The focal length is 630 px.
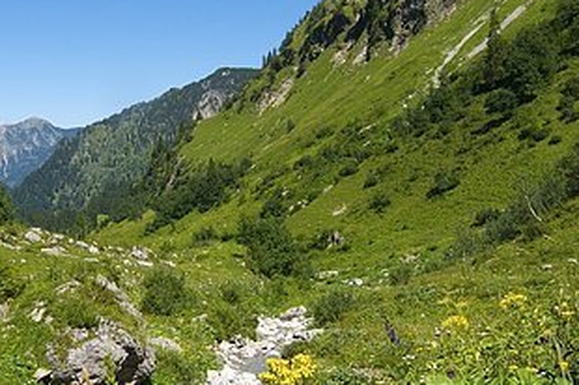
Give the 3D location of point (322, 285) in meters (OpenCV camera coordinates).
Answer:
(2.45, 7.28, 49.39)

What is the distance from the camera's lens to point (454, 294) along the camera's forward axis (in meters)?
27.5

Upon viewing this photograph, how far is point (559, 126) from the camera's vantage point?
7905 centimetres

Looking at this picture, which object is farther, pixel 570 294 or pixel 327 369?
pixel 327 369

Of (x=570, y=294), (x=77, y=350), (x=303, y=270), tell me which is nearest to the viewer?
(x=570, y=294)

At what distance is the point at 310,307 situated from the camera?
113 feet

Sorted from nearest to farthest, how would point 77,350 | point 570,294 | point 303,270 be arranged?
point 570,294 → point 77,350 → point 303,270

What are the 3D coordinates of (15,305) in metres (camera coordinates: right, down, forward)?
(-8.31, 3.43, 18.15)

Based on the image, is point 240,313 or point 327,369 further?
point 240,313

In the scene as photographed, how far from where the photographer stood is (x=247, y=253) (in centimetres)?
5632

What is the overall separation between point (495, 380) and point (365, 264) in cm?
6285

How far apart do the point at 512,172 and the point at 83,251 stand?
163 feet

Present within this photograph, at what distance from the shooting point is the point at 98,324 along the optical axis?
16434mm

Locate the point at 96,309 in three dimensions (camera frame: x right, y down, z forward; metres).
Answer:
(-5.39, 3.26, 16.91)

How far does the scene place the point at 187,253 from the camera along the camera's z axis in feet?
209

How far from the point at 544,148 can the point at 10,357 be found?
7082cm

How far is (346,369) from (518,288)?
33.8 ft

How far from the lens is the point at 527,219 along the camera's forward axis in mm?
43184

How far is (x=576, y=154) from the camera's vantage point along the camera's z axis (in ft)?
155

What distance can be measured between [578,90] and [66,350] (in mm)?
80627

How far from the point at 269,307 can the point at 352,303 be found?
23.3ft

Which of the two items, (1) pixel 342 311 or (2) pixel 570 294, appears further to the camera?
(1) pixel 342 311

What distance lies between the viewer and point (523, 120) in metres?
85.1
